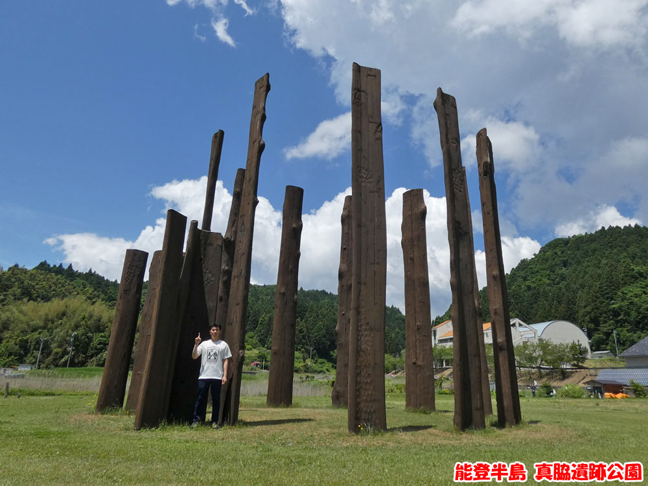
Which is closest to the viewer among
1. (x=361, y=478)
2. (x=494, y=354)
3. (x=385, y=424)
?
(x=361, y=478)

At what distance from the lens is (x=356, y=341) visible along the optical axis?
20.4ft

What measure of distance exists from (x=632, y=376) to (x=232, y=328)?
29.0m

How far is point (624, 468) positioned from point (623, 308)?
80223 mm

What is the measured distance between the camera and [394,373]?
7412 cm

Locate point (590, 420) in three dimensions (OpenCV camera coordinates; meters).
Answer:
(5.44, 3.64, 8.78)

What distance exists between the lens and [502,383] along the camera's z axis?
7.72m

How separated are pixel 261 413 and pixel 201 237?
3663 millimetres

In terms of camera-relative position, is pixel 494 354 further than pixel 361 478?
Yes

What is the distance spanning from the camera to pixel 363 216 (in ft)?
21.7

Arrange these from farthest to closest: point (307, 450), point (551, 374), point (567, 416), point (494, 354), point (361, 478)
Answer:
1. point (551, 374)
2. point (567, 416)
3. point (494, 354)
4. point (307, 450)
5. point (361, 478)

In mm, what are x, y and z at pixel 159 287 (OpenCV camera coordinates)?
(-2412, 652, 6305)

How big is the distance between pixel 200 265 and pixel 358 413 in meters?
3.40

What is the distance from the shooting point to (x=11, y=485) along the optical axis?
299cm

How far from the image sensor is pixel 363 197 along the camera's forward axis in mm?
6730

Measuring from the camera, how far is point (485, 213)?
28.1 feet

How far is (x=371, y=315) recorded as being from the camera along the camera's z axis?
6273 mm

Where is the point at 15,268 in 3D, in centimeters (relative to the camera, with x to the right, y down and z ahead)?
(-5384, 446, 7488)

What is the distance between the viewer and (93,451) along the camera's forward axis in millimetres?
4219

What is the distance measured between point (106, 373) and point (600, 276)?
88.5 m

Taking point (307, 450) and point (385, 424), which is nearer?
point (307, 450)

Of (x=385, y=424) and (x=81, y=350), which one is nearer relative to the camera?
(x=385, y=424)

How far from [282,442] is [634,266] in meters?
91.6
